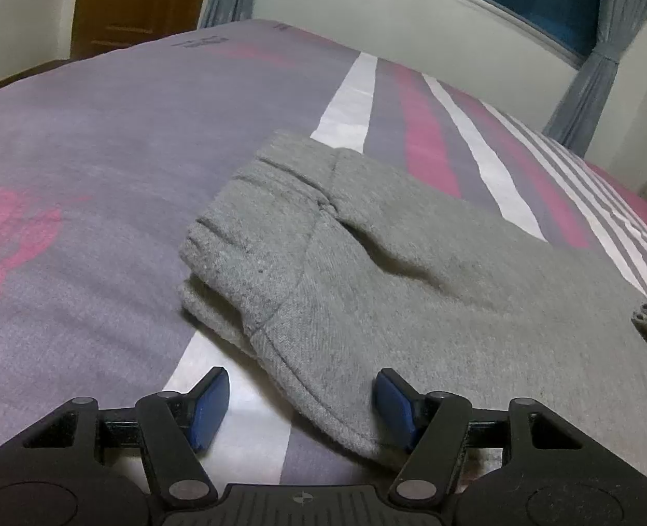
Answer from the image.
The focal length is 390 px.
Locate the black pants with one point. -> not in frame
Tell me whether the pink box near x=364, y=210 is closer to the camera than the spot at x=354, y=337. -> not found
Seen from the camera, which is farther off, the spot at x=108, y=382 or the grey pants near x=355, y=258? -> the grey pants near x=355, y=258
